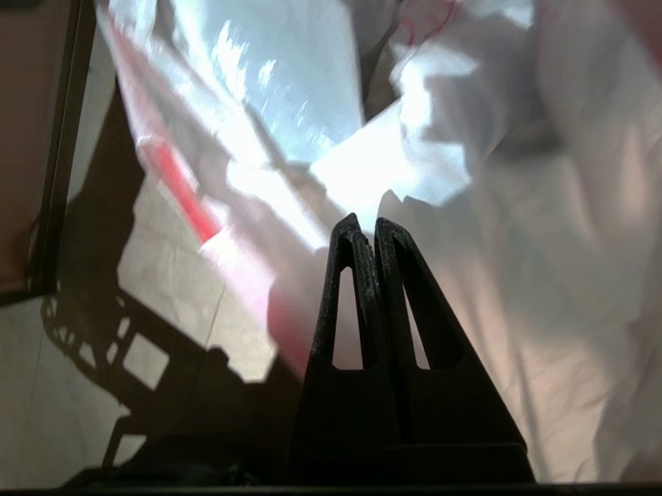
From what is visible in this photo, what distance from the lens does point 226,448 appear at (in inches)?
21.96

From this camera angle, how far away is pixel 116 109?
0.582 m

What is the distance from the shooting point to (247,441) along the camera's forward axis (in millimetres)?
569

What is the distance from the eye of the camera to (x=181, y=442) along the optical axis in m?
0.574

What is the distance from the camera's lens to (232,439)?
1.897 feet

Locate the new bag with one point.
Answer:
[583,241]
